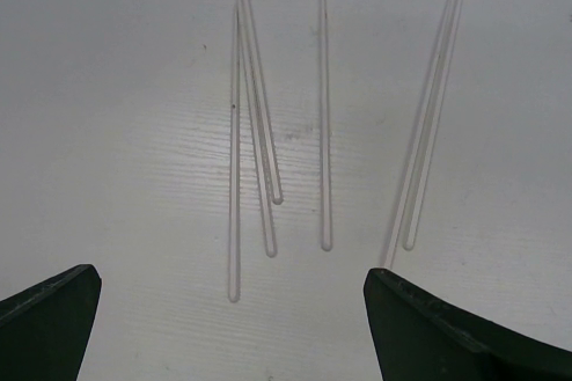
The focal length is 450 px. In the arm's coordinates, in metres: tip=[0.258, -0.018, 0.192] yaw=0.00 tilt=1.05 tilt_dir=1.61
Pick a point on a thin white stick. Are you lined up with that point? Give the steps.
Thin white stick: pixel (258, 85)
Where the gripper would land if lowered vertically: (257, 290)
Offset right in the image ≈ 0.000 m
Offset up in the image ≈ 0.157 m
Image right, in the arm's axes = (cos(yaw), sin(yaw)) = (cos(0.00), sin(0.00)) = (1.000, 0.000)
Image up, in the arm's axes = (-sin(yaw), cos(yaw)) = (0.000, 1.000)
Move = offset right * image right + offset up * image up = 0.000 * (1.000, 0.000) + 0.157 * (0.000, 1.000) = (0.000, 0.157) m
Target = tip + move = (0.258, -0.018) + (0.000, 0.157) = (0.258, 0.139) m
Distance to move = sqrt(0.000^2 + 0.157^2) = 0.157 m
Lined up (within 0.02 m)? 0.157 >= 0.02, so no
